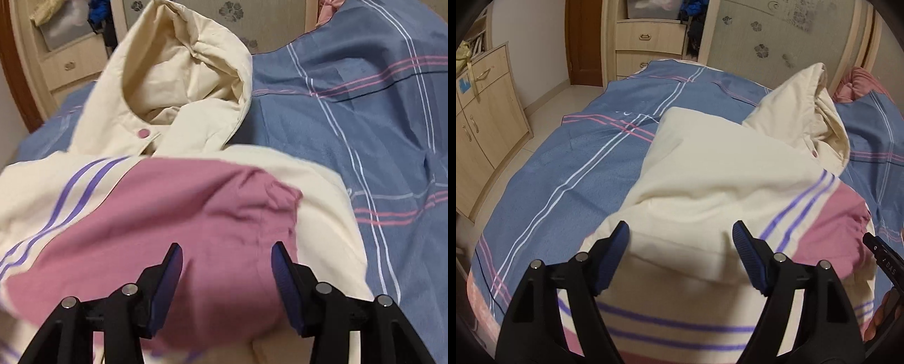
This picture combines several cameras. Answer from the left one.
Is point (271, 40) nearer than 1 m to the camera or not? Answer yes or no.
Yes
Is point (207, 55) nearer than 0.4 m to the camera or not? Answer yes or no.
Yes
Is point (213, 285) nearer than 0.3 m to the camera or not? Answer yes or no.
Yes
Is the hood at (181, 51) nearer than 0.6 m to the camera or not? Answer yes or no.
Yes
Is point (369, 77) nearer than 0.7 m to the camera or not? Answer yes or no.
Yes
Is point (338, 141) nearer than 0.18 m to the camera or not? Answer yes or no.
No
